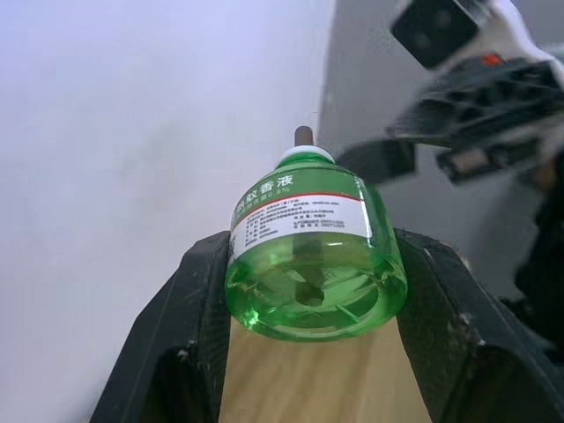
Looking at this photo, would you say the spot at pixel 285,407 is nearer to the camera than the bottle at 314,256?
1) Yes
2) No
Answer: 2
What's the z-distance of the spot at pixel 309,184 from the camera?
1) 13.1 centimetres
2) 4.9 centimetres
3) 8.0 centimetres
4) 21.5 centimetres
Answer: 3
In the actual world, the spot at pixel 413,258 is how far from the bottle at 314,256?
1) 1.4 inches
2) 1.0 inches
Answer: 2
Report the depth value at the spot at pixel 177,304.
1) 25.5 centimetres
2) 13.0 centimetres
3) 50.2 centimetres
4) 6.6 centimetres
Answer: 4
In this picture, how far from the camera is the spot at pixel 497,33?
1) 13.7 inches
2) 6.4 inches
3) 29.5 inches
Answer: 2
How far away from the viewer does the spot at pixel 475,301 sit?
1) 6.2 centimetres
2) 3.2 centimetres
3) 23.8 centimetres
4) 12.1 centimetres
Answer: 1
